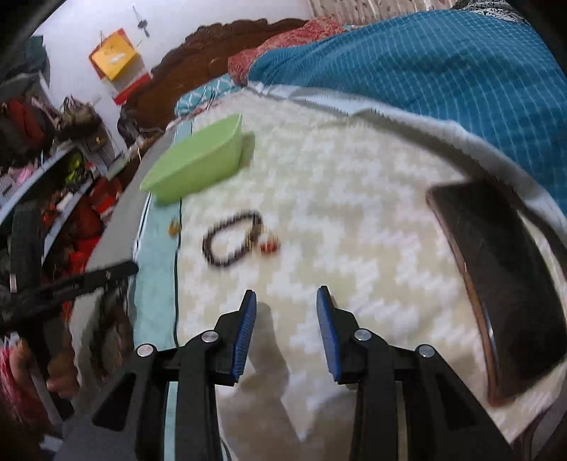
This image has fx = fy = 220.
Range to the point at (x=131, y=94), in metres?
1.041m

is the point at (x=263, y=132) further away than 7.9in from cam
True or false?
true

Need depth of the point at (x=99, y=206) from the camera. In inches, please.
45.1in

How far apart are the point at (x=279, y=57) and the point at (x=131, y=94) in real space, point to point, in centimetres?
131.8cm

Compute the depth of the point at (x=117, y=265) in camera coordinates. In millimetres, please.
170mm

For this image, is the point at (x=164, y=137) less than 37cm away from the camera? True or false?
false

